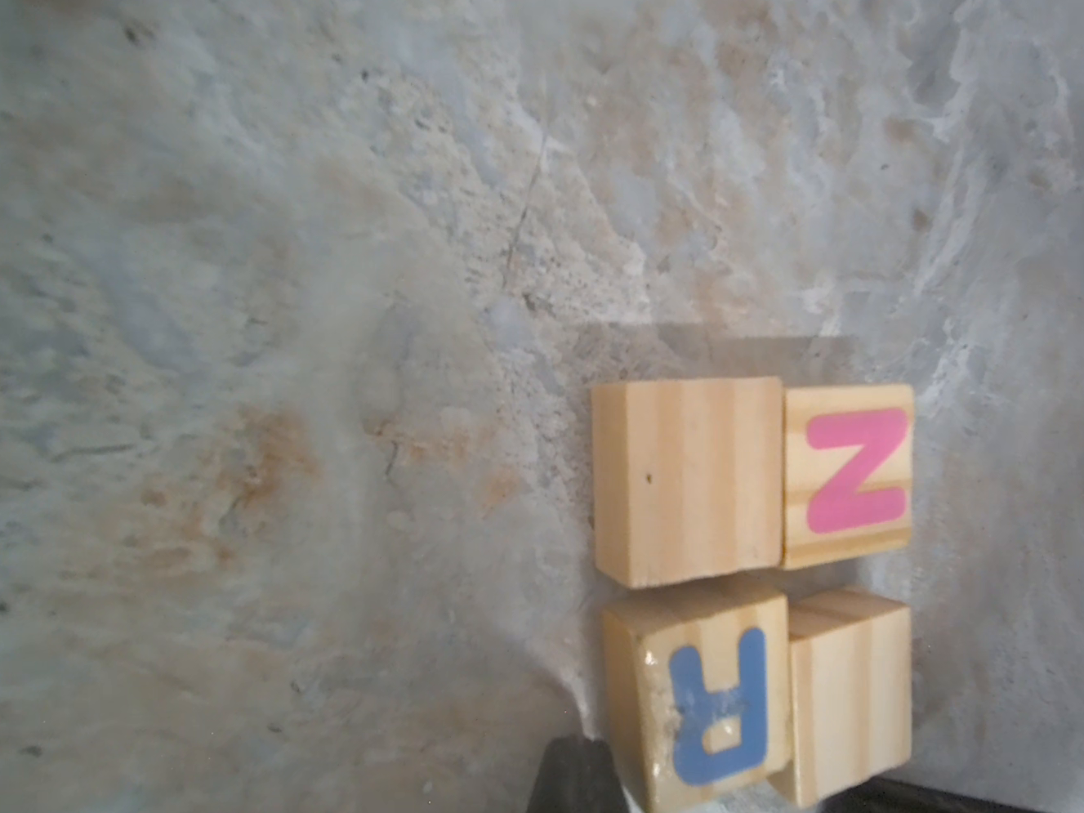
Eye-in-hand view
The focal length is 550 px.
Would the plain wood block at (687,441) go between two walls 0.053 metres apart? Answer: Yep
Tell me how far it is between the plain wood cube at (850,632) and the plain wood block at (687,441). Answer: They're about 5.1 centimetres apart.
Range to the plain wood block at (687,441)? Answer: It's 8.7 centimetres away.
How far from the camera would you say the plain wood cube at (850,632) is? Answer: It's 10.4 centimetres away.
